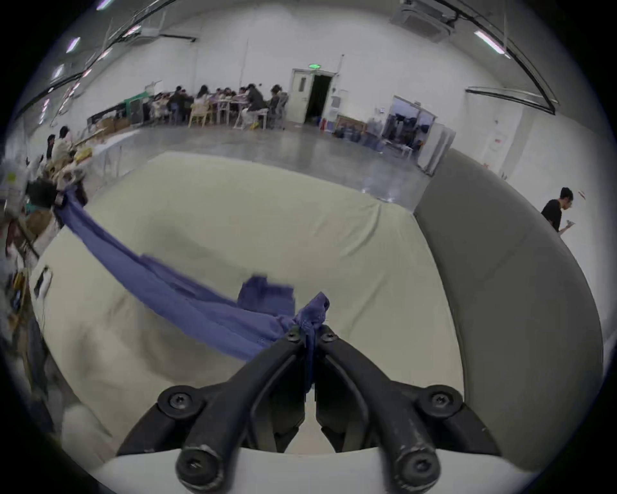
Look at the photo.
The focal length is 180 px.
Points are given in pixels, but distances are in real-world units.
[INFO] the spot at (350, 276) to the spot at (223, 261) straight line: 16 inches
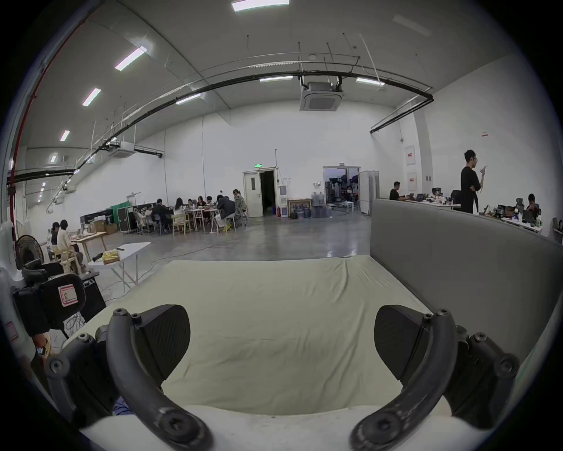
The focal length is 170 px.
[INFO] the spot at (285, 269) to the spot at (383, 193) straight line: 288 inches
